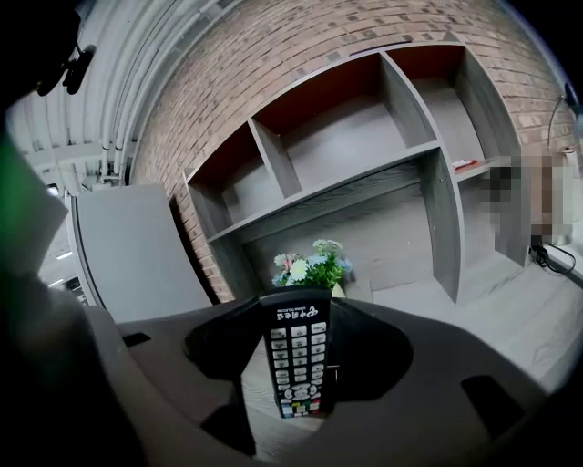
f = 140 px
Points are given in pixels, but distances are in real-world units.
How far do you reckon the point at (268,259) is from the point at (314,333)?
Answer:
42.8 cm
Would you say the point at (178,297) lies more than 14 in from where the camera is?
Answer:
Yes
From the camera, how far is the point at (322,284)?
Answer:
Looks like 27.6 cm.
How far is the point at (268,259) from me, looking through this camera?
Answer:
About 50.1 cm from the camera.
